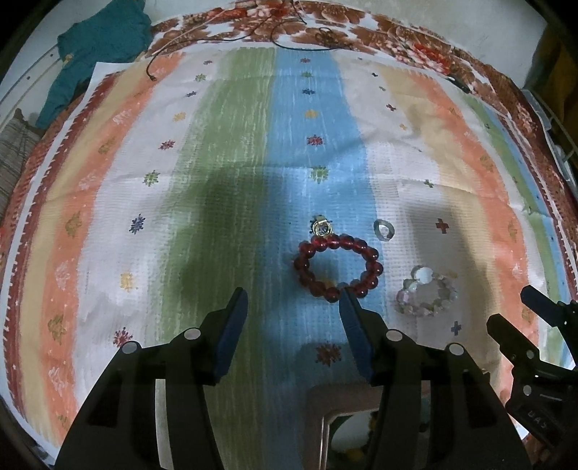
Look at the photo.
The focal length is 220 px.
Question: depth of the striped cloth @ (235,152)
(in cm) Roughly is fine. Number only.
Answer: 23

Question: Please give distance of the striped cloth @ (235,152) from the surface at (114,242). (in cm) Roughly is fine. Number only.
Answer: 17

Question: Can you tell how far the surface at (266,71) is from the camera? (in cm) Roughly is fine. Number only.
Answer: 31

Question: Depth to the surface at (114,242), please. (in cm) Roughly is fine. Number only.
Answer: 18

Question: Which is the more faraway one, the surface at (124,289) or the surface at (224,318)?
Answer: surface at (124,289)

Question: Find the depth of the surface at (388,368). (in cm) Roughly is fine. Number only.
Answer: 6

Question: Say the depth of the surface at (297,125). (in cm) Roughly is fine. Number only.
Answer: 26

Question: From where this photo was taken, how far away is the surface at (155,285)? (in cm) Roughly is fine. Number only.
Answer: 17

